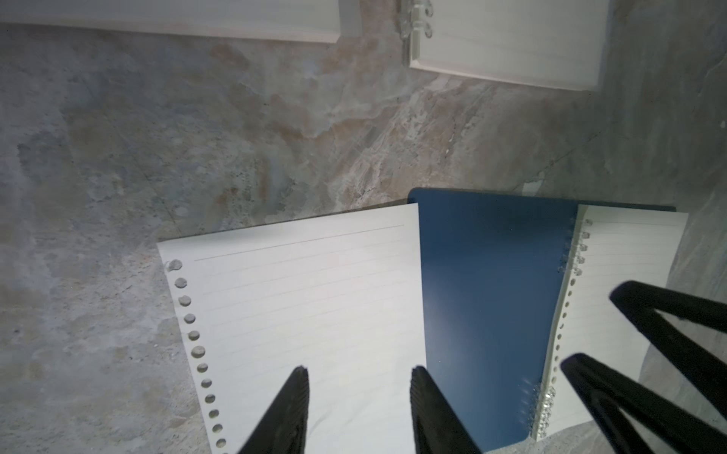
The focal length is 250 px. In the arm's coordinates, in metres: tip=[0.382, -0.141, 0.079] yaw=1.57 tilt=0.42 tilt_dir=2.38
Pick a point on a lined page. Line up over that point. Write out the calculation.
Lined page: pixel (304, 292)
Where the gripper would land: (327, 297)
Error right in the picture ≈ -0.014 m
Error up in the picture ≈ 0.004 m
Picture right, in the arm's axes = (cos(yaw), sin(yaw)) = (cos(1.57), sin(1.57)) = (0.001, 1.000)
Picture up, in the arm's axes = (-sin(yaw), cos(yaw)) = (-1.000, 0.001)
Move = error right × picture right + error up × picture up = -0.014 × (0.001, 1.000) + 0.004 × (-1.000, 0.001) = (-0.004, -0.014) m
New position = tip + move = (0.382, -0.141) + (-0.004, -0.014) = (0.378, -0.155) m
Distance to move = √((-0.004)² + (-0.014)²) = 0.015 m
Already lined up (within 0.02 m)? 0.015 < 0.02, so yes
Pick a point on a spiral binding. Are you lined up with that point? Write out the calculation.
Spiral binding: pixel (574, 259)
Where the gripper would land: (327, 297)
Error right in the picture ≈ 0.214 m
Error up in the picture ≈ 0.004 m
Picture right, in the arm's axes = (cos(yaw), sin(yaw)) = (cos(1.57), sin(1.57)) = (0.001, 1.000)
Picture up, in the arm's axes = (-sin(yaw), cos(yaw)) = (-1.000, 0.001)
Move = error right × picture right + error up × picture up = 0.214 × (0.001, 1.000) + 0.004 × (-1.000, 0.001) = (-0.004, 0.214) m
New position = tip + move = (0.382, -0.141) + (-0.004, 0.214) = (0.378, 0.073) m
Distance to move = √((-0.004)² + 0.214²) = 0.214 m
Lined up (within 0.02 m)? 0.214 ≥ 0.02, so no
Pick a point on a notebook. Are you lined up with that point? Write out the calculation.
Notebook: pixel (518, 41)
Where the gripper would land: (327, 297)
Error right in the picture ≈ 0.124 m
Error up in the picture ≈ 0.148 m
Picture right, in the arm's axes = (cos(yaw), sin(yaw)) = (cos(1.57), sin(1.57)) = (0.001, 1.000)
Picture up, in the arm's axes = (-sin(yaw), cos(yaw)) = (-1.000, 0.001)
Move = error right × picture right + error up × picture up = 0.124 × (0.001, 1.000) + 0.148 × (-1.000, 0.001) = (-0.148, 0.124) m
New position = tip + move = (0.382, -0.141) + (-0.148, 0.124) = (0.234, -0.017) m
Distance to move = √((-0.148)² + 0.124²) = 0.193 m
Lined up (within 0.02 m)? 0.193 ≥ 0.02, so no
